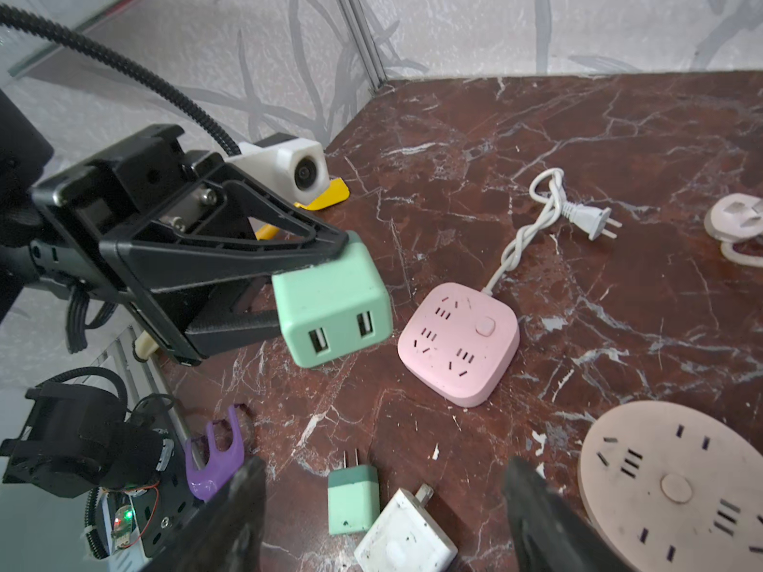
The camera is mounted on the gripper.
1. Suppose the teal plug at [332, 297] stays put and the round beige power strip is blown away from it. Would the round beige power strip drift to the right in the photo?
Yes.
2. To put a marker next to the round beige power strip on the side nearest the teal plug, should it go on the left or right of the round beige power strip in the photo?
Left.
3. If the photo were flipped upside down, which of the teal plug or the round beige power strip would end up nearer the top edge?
The round beige power strip.
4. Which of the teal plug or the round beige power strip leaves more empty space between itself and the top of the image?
The round beige power strip.
